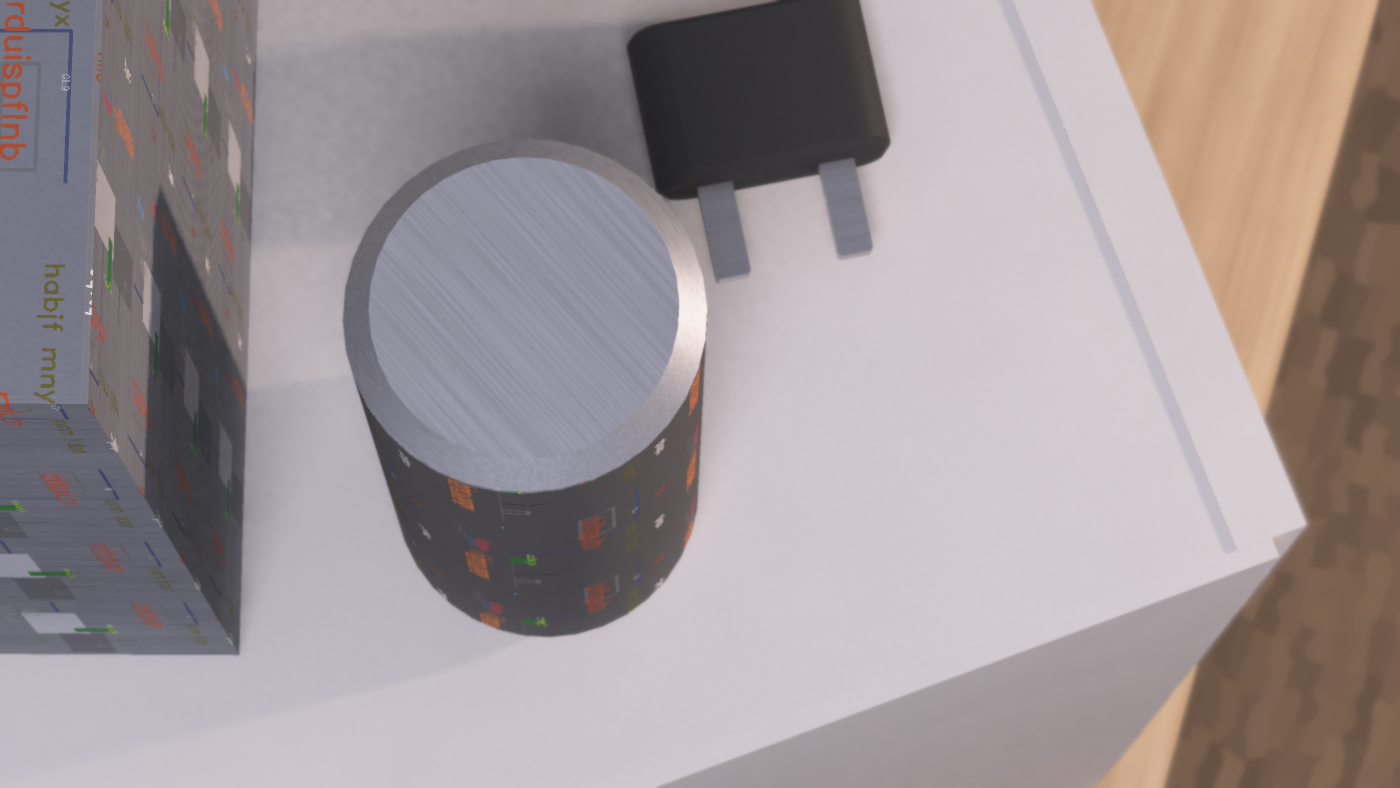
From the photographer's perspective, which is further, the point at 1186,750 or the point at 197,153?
the point at 1186,750

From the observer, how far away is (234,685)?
0.720 meters

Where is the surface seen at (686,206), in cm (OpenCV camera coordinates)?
(-0.2, -3.4, 74.0)

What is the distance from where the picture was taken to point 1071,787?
1003 mm

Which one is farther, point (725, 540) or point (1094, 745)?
point (1094, 745)

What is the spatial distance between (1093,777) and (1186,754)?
89.9 cm

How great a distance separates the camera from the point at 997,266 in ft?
2.421

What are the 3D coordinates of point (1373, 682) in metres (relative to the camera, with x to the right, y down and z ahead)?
(0.309, 0.132, 1.894)

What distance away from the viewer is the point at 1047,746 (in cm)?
89.1

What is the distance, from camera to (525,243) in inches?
23.59

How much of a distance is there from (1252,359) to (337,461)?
380mm

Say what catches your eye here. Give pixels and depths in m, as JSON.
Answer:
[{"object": "can", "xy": [533, 381], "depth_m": 0.595}]

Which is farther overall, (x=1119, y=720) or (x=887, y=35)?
(x=1119, y=720)

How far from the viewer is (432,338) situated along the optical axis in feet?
1.955

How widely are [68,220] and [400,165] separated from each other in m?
0.211

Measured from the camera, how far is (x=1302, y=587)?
1.904m

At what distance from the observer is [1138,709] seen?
886 mm

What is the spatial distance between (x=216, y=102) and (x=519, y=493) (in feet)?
0.379
